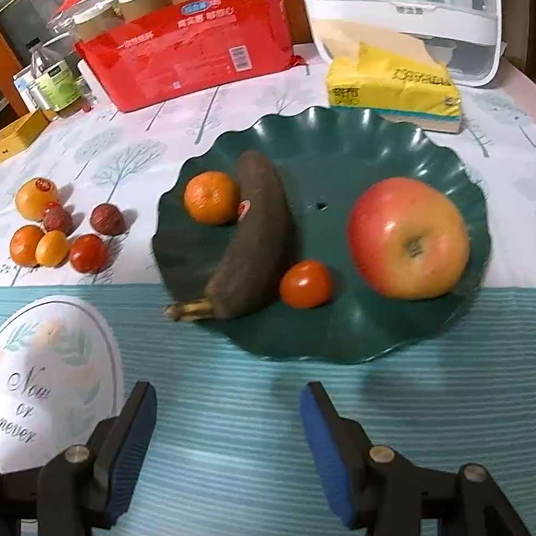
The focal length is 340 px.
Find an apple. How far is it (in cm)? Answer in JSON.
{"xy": [407, 232], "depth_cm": 14.5}
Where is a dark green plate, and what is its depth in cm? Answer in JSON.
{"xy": [328, 153], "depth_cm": 26.0}
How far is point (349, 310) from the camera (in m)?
0.18
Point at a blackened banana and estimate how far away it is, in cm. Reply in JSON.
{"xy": [243, 284], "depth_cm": 18.8}
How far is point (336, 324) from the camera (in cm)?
17.9
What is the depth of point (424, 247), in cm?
14.3
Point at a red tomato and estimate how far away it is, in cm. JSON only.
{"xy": [307, 287], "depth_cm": 18.1}
